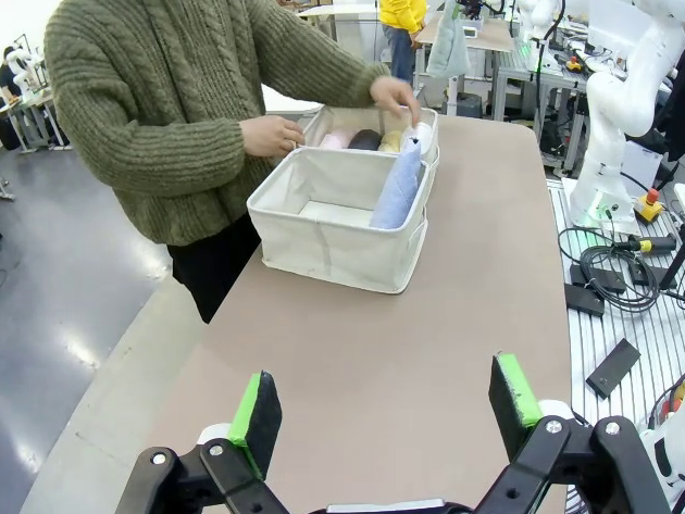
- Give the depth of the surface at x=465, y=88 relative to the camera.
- Around 3.305 m.
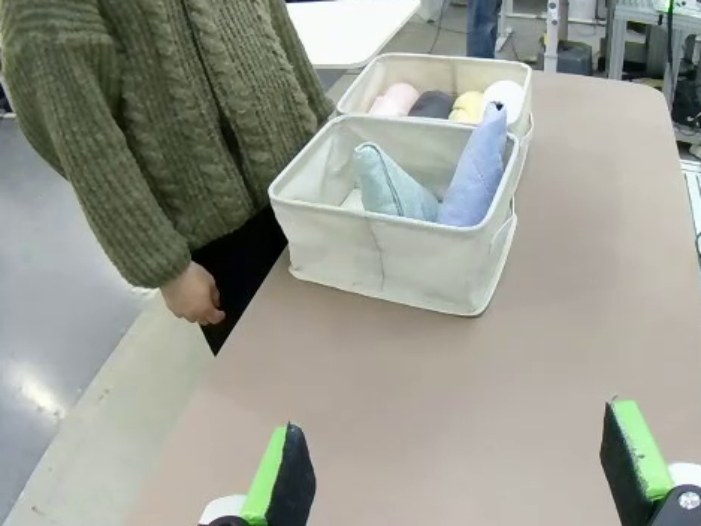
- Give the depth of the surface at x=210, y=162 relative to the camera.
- Around 0.693 m.
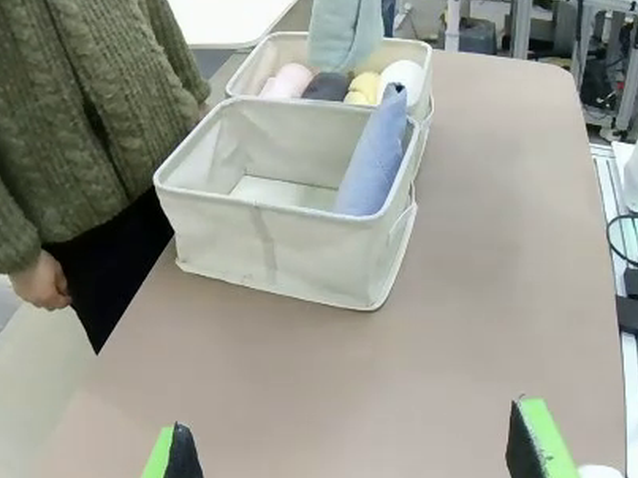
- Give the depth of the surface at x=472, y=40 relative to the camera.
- Around 2.569 m.
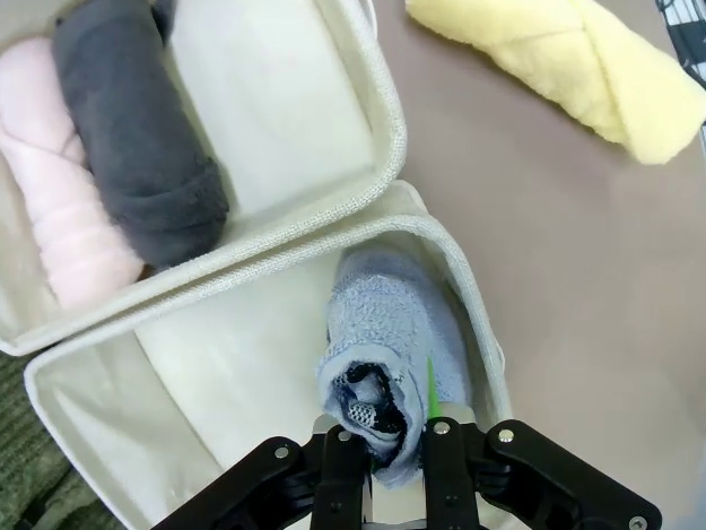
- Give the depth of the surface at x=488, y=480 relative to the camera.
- Around 0.097 m.
